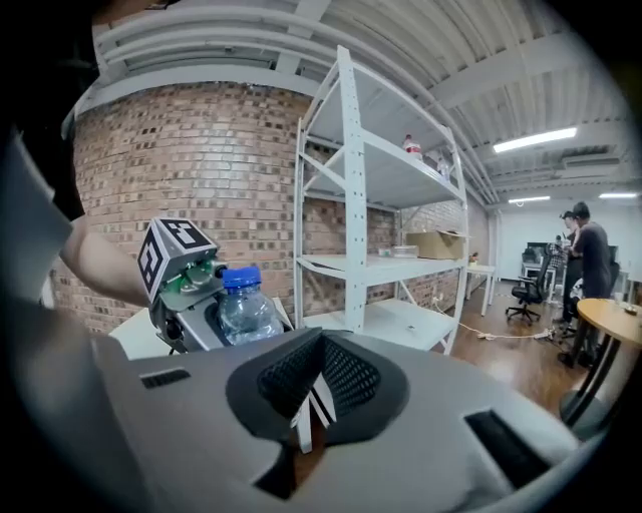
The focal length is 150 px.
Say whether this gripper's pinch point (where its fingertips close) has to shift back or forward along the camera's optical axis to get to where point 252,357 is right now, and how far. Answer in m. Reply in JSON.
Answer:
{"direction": "back", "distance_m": 0.049}

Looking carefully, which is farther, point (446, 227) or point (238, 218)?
point (446, 227)

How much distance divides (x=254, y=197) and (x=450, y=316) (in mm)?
2918

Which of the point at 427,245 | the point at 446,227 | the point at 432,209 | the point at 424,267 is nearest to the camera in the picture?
the point at 424,267

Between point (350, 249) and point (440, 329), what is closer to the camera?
point (350, 249)

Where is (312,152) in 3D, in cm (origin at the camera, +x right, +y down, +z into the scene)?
(-5.8, -72.5, 98.8)

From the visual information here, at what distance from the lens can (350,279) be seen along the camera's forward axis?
0.39 meters

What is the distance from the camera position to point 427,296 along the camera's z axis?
166.2 cm

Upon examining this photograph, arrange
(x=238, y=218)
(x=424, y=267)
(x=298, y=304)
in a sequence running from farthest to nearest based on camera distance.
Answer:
(x=298, y=304), (x=238, y=218), (x=424, y=267)

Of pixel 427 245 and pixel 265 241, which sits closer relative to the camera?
pixel 427 245

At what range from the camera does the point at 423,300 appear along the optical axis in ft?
5.33

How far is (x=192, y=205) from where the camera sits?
2.316 feet

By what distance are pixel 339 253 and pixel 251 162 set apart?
2.833 ft

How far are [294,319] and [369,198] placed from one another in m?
1.01

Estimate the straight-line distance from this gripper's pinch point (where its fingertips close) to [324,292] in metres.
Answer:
0.99

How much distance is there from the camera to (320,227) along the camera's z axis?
103.4cm

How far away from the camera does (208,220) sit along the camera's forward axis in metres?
0.75

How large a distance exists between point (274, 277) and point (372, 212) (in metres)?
0.93

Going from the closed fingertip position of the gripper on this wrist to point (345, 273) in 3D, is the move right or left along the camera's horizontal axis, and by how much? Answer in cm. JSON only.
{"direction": "right", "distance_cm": 8.0}

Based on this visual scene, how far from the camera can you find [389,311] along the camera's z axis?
103.7 centimetres

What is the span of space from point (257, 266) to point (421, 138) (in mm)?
1428

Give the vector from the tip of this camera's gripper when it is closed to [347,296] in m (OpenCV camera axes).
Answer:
(0.080, 0.066, 0.289)

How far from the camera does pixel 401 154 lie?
1.488 ft

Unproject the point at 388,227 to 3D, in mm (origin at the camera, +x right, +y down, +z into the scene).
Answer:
(624, -222, 1308)

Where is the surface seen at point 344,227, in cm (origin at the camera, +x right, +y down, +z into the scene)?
(18.0, -18.1, 111.4)

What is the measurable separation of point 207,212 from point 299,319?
2.831ft

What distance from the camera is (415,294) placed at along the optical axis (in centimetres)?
153.8
